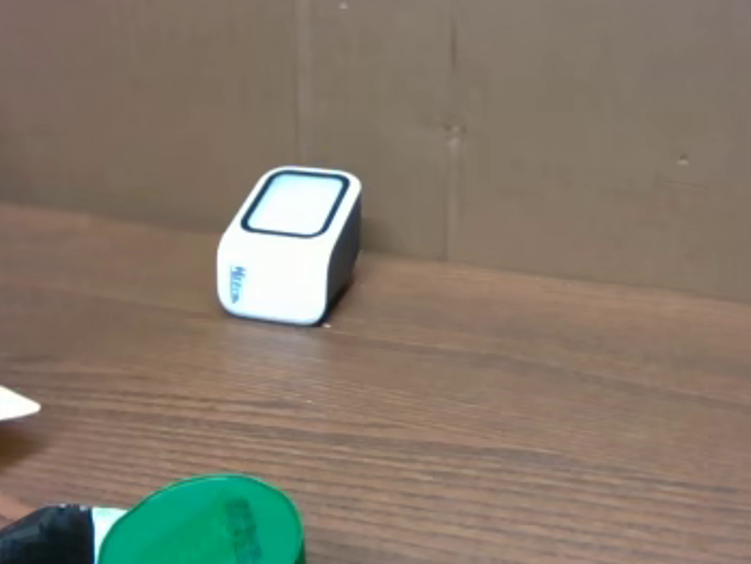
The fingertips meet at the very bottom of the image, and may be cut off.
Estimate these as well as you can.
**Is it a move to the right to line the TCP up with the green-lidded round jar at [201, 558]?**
no

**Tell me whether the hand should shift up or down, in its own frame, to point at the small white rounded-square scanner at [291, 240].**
Move down.

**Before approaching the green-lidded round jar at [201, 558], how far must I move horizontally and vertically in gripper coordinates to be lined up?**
Move 73 millimeters left and 100 millimeters down.

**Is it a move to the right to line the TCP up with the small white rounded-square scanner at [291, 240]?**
no

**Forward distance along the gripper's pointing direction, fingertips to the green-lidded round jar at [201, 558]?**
Still 95 millimeters.

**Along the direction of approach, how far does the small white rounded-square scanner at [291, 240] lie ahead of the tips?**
About 420 millimeters, forward only.

